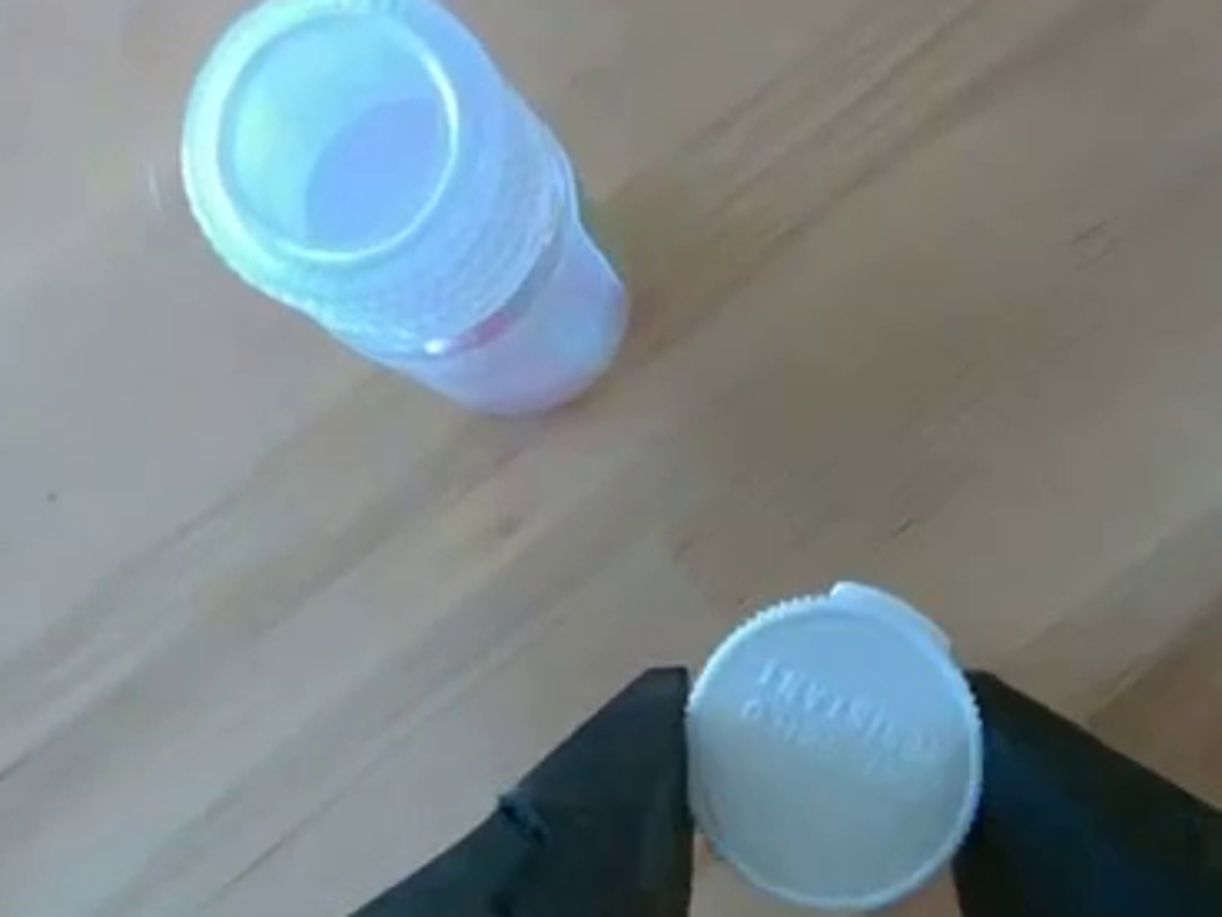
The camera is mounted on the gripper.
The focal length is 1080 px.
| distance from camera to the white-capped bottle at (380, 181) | 105 mm |
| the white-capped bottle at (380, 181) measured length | 62 mm |
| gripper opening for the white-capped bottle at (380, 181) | 30 mm |
